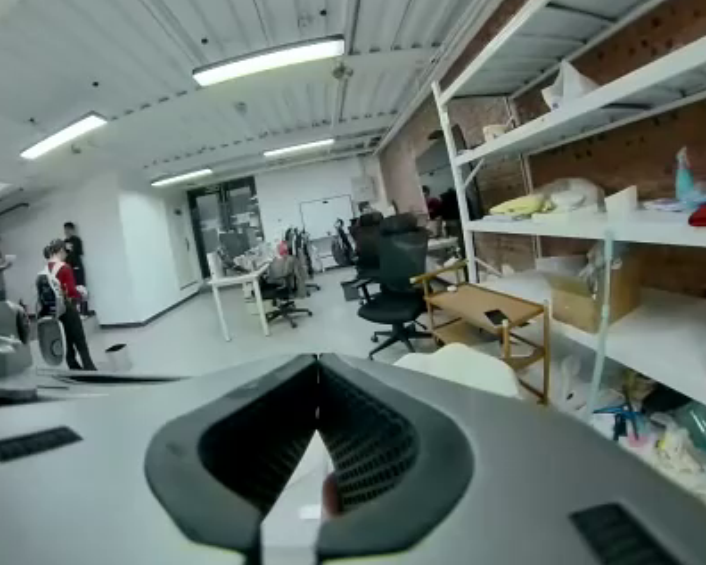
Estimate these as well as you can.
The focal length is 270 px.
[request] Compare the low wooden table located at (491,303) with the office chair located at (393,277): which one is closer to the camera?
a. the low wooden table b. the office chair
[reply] a.
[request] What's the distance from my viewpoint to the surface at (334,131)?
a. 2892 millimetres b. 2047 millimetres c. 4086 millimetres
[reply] c.
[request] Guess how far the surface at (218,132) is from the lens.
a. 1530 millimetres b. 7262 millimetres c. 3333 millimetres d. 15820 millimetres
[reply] c.
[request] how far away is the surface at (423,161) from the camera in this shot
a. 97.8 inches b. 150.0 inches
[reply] a.
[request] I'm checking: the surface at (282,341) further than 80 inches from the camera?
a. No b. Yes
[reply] b.
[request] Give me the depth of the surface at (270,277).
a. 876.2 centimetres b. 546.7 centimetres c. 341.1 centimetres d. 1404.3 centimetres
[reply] c.
